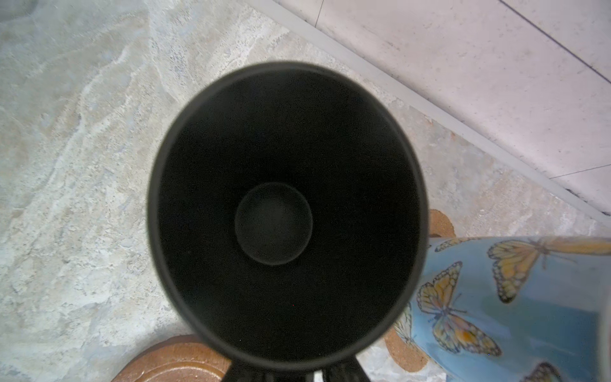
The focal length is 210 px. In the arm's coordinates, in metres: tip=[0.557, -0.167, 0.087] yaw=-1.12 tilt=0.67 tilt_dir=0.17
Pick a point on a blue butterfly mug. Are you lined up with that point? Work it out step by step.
Blue butterfly mug: pixel (516, 304)
Where the gripper would land if lowered straight down: (293, 326)
Error right in the image ≈ 0.088 m
Error up in the image ≈ 0.010 m
Image right, in the arm's axes = (cos(yaw), sin(yaw)) = (cos(-1.12), sin(-1.12)) = (0.436, -0.900)
Image up, in the arm's axes = (-sin(yaw), cos(yaw)) = (0.900, 0.436)
Move = error right × image right + error up × image up = 0.088 × (0.436, -0.900) + 0.010 × (0.900, 0.436) = (0.047, -0.075) m
New position = tip + move = (0.557, -0.167) + (0.047, -0.075) = (0.604, -0.242) m
Length of the move = √(0.047² + (-0.075)²) = 0.089 m
Lined up (within 0.02 m)? 0.089 ≥ 0.02, so no
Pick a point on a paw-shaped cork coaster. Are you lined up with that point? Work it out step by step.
Paw-shaped cork coaster: pixel (406, 353)
Where the gripper would land if lowered straight down: (293, 326)
Error right in the image ≈ 0.110 m
Error up in the image ≈ -0.050 m
Image right, in the arm's axes = (cos(yaw), sin(yaw)) = (cos(-1.12), sin(-1.12)) = (0.436, -0.900)
Image up, in the arm's axes = (-sin(yaw), cos(yaw)) = (0.900, 0.436)
Move = error right × image right + error up × image up = 0.110 × (0.436, -0.900) + (-0.050) × (0.900, 0.436) = (0.003, -0.121) m
New position = tip + move = (0.557, -0.167) + (0.003, -0.121) = (0.560, -0.288) m
Length of the move = √(0.003² + (-0.121)²) = 0.121 m
Lined up (within 0.02 m)? 0.121 ≥ 0.02, so no
